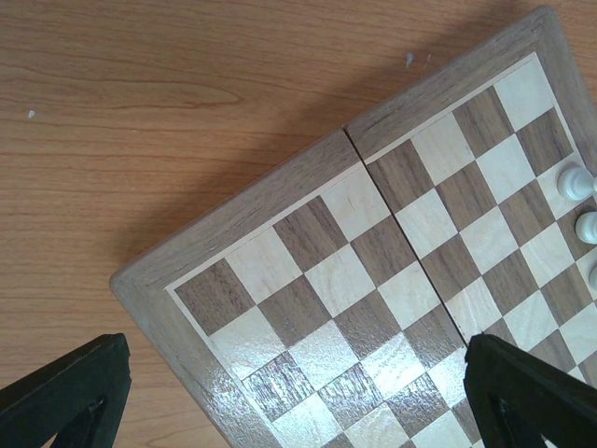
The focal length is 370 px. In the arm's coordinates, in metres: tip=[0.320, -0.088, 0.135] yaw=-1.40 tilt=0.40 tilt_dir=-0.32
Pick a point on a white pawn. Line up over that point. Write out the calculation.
White pawn: at (576, 186)
Where the gripper would land: (261, 277)
Error right in the image ≈ 0.187 m
Error up in the image ≈ 0.048 m
Image right, in the arm's axes = (cos(yaw), sin(yaw)) = (cos(-1.40), sin(-1.40)) = (0.170, -0.985)
Image up, in the arm's axes = (-sin(yaw), cos(yaw)) = (0.985, 0.170)
Move = error right * image right + error up * image up = 0.187 * (0.170, -0.985) + 0.048 * (0.985, 0.170) = (0.079, -0.176) m
New position = tip + move = (0.320, -0.088) + (0.079, -0.176) = (0.399, -0.264) m
Distance to move = sqrt(0.079^2 + (-0.176)^2) = 0.193 m
Lined up before the move (within 0.02 m)? 0.193 >= 0.02, so no
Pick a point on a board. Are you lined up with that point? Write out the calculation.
Board: at (315, 310)
Where the gripper would land: (261, 277)
Error right in the image ≈ 0.029 m
Error up in the image ≈ -0.019 m
Image right, in the arm's axes = (cos(yaw), sin(yaw)) = (cos(-1.40), sin(-1.40)) = (0.170, -0.985)
Image up, in the arm's axes = (-sin(yaw), cos(yaw)) = (0.985, 0.170)
Move = error right * image right + error up * image up = 0.029 * (0.170, -0.985) + (-0.019) * (0.985, 0.170) = (-0.014, -0.032) m
New position = tip + move = (0.320, -0.088) + (-0.014, -0.032) = (0.306, -0.120) m
Distance to move = sqrt((-0.014)^2 + (-0.032)^2) = 0.035 m
Lined up (within 0.02 m)? 0.035 >= 0.02, so no
